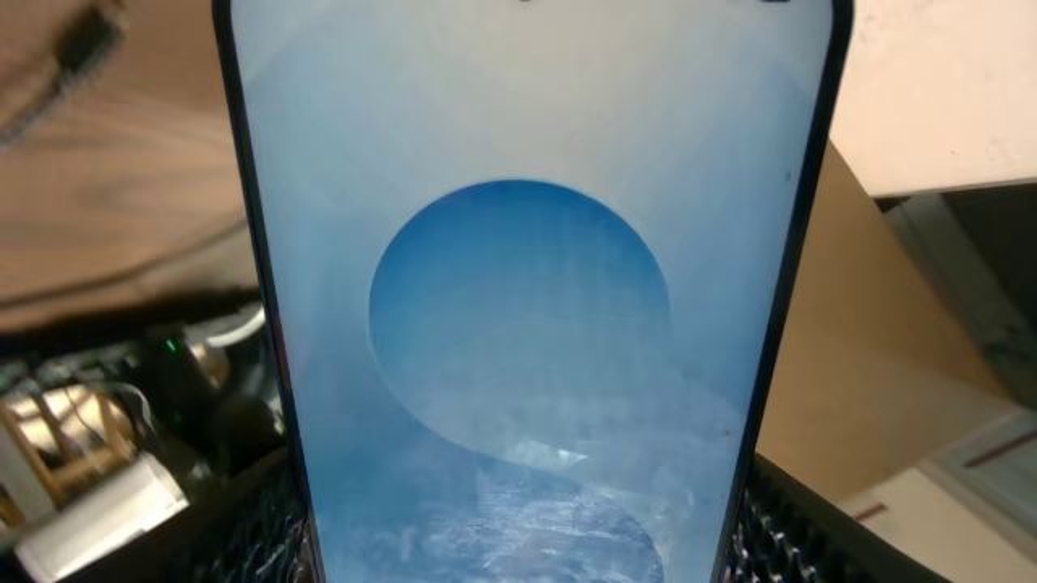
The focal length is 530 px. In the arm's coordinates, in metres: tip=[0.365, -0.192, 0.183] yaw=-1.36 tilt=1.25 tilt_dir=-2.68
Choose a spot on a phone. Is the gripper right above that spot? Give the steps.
Phone: pixel (530, 164)
Where the gripper would land: (517, 478)
Gap right in the image: about 0.031 m
Gap up in the image: about 0.023 m
Image right, in the arm's axes = (cos(yaw), sin(yaw)) = (cos(-1.36), sin(-1.36)) = (0.209, -0.978)
Image up, in the arm's axes = (-sin(yaw), cos(yaw)) = (0.978, 0.209)
Move = gap right * image right + gap up * image up = 0.031 * (0.209, -0.978) + 0.023 * (0.978, 0.209) = (0.029, -0.026) m
New position = tip + move = (0.365, -0.192) + (0.029, -0.026) = (0.394, -0.218) m
Length of the move = sqrt(0.029^2 + (-0.026)^2) = 0.039 m
Lined up (within 0.02 m)? 0.039 >= 0.02, so no
